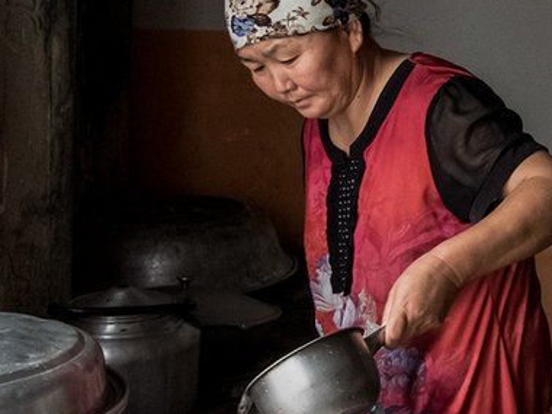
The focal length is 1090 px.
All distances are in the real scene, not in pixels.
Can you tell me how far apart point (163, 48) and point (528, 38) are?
123 cm

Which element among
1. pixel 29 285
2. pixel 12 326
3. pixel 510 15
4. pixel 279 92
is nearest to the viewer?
pixel 12 326

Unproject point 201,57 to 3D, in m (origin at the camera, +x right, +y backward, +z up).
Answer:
(-0.24, -3.67, 0.49)

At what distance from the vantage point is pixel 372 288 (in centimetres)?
181

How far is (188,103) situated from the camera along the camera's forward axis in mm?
3690

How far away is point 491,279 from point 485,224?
22cm

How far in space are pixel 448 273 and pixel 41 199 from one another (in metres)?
1.22

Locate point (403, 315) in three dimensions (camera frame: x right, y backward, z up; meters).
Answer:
(0.17, -1.44, -0.14)

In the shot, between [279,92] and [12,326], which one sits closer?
[12,326]

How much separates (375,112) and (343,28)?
0.17 metres

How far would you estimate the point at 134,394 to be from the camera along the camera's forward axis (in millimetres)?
1890

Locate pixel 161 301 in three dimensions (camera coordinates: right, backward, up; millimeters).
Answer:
(-190, -1903, -160)

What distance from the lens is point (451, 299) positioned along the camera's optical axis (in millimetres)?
1511

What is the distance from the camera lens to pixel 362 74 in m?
1.81

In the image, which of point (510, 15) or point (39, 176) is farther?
point (510, 15)

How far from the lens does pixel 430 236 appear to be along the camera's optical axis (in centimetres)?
175

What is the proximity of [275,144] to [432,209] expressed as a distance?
1963 mm

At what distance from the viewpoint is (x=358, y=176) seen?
72.4 inches

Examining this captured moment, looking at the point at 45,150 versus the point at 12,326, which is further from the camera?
the point at 45,150

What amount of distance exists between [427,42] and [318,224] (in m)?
1.89

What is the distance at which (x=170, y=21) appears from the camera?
3.67m

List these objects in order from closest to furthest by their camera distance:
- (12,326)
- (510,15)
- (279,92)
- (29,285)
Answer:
1. (12,326)
2. (279,92)
3. (29,285)
4. (510,15)

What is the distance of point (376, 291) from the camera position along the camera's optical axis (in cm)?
180
